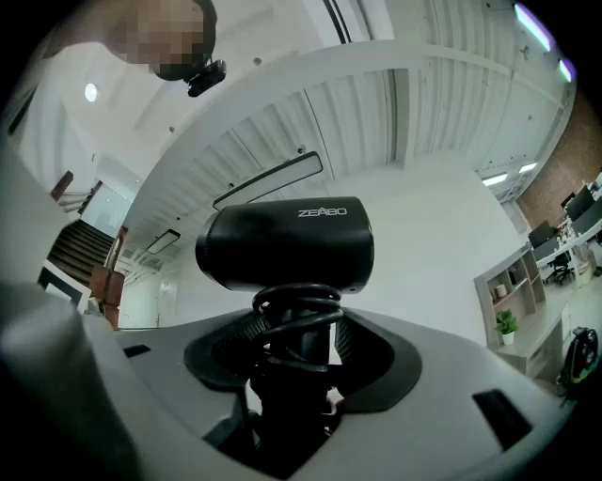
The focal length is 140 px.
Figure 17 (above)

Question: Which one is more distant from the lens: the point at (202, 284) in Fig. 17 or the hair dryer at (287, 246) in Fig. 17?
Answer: the point at (202, 284) in Fig. 17

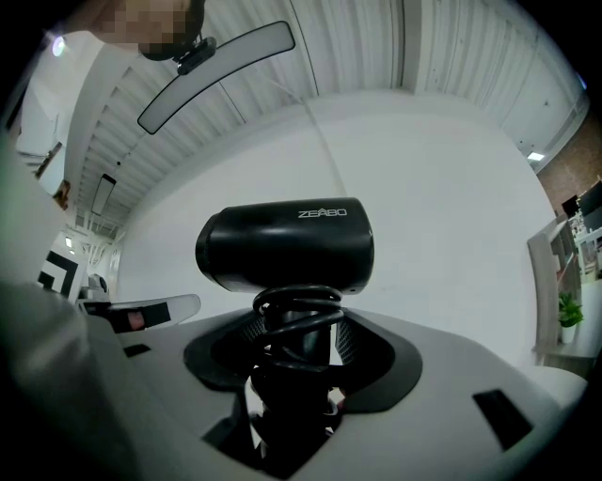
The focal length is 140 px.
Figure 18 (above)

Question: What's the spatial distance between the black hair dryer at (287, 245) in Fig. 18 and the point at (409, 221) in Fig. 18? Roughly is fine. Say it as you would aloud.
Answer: five hundred seventy-seven millimetres

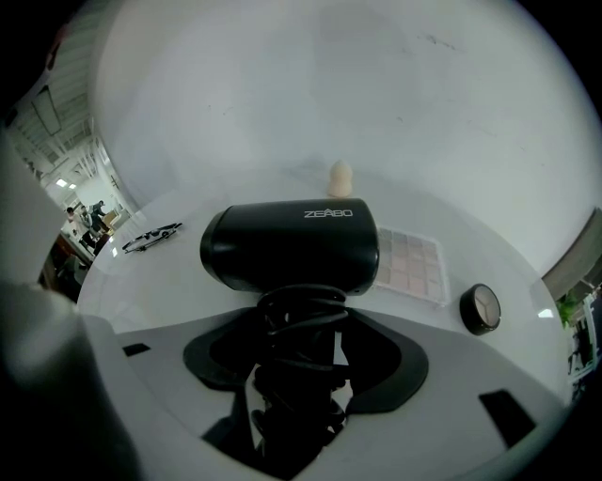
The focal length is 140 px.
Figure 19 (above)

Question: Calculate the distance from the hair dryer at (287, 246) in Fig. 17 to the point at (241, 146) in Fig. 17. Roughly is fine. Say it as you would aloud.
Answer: one thousand five hundred forty millimetres

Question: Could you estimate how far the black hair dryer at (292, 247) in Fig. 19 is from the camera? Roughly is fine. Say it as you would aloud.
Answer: ninety-one millimetres

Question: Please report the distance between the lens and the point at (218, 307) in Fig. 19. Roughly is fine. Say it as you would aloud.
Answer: one hundred forty-two millimetres

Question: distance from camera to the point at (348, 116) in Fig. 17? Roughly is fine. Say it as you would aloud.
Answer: one thousand forty-one millimetres

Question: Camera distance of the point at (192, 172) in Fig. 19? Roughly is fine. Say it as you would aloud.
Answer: five hundred thirty-eight millimetres

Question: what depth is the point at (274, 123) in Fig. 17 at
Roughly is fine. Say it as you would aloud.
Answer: one thousand fifty millimetres

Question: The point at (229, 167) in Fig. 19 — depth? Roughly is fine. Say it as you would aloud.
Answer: four hundred fifty-eight millimetres

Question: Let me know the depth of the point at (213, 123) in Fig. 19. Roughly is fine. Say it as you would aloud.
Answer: three hundred forty millimetres

